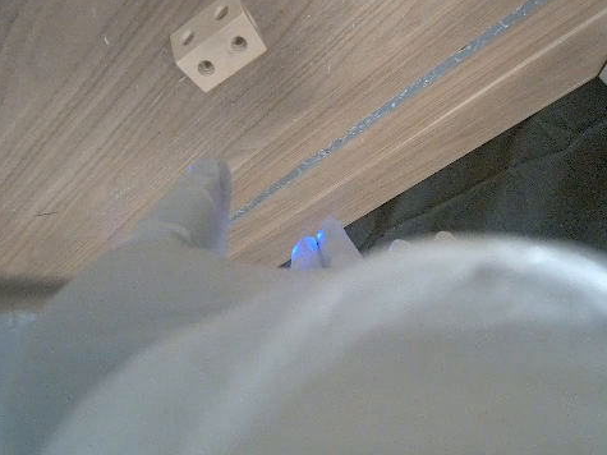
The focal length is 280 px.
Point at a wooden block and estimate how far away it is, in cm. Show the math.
Location: (219, 45)
Endpoints: (180, 67), (251, 18)
Apparent size = √((251 - 180)² + (67 - 18)²) = 86 px
Actual size ≈ 6.1 cm
Depth = focal length × actual size / apparent size = 280 × 6.1 / 86 = 19.9 cm
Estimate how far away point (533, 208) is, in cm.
53.0
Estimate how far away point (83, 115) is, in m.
0.239
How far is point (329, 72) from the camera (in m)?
0.292
